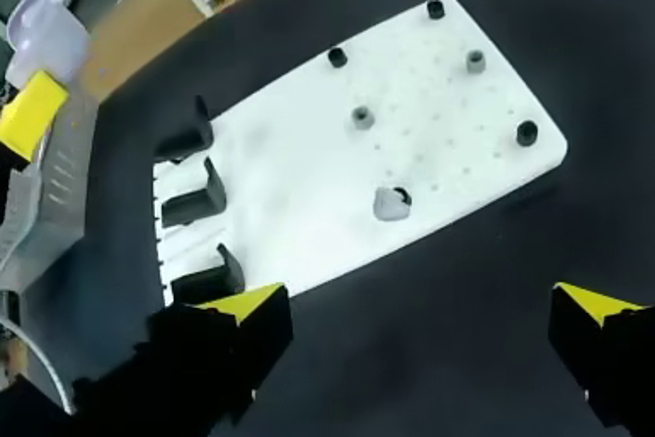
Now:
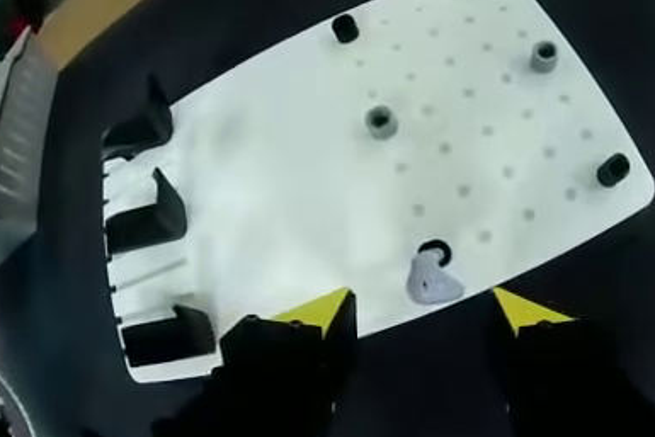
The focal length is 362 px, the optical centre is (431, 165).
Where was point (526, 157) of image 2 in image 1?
[463, 132]
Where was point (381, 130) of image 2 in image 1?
[362, 123]
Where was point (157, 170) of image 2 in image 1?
[207, 160]
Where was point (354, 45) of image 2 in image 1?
[344, 68]
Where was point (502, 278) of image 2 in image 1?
[449, 215]
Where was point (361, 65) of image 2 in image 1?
[349, 81]
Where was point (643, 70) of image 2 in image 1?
[562, 62]
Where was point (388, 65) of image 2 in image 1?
[368, 80]
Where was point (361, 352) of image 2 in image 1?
[352, 280]
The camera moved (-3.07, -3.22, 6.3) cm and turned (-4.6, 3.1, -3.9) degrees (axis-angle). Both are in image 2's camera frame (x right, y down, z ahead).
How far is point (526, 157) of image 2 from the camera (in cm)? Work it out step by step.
Match in image 1: (463, 132)
Lens distortion: small
Corrected for the turn = (463, 132) rotated by (4.6, -3.1, 3.9) degrees = (447, 104)
Disparity in x = 447 - 526 = -79 px
Pixels from centre = 447 - 431 = 16 px
Depth = (focal length · move right - pixels from centre · move ahead) / disparity = (362 · (-3.07) - 16 · 6.3) / (-79) = (-1111.34 - 100.8) / (-79) = -1212.14 / (-79) = 15.3 cm
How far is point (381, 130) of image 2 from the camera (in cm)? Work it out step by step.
Match in image 1: (362, 123)
Lens distortion: small
Corrected for the turn = (362, 123) rotated by (4.6, -3.1, 3.9) degrees = (345, 87)
Disparity in y = 87 - 130 = -43 px
Pixels from centre = 87 - 165 = -78 px
Depth = (focal length · move down - pixels from centre · move ahead) / disparity = (362 · (-3.22) - (-78) · 6.3) / (-43) = (-1165.64 - (-491.4)) / (-43) = -674.24 / (-43) = 15.7 cm
